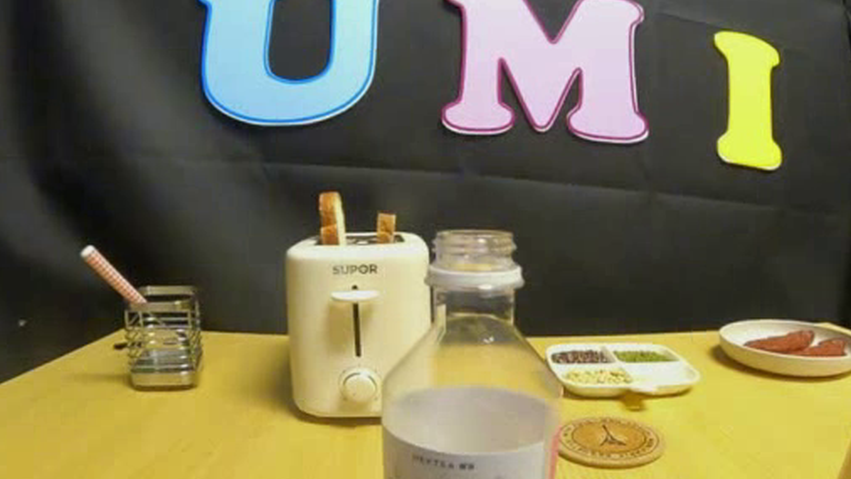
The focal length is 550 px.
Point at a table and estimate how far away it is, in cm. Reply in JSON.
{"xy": [34, 469], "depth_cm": 29.9}
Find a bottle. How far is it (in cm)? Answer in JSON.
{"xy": [468, 469], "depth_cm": 15.5}
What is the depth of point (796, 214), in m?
0.915
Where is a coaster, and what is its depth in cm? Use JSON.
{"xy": [611, 441], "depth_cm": 40.8}
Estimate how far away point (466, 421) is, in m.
0.156
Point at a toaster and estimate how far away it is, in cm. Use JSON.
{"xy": [354, 321], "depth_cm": 42.3}
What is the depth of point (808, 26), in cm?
88.8
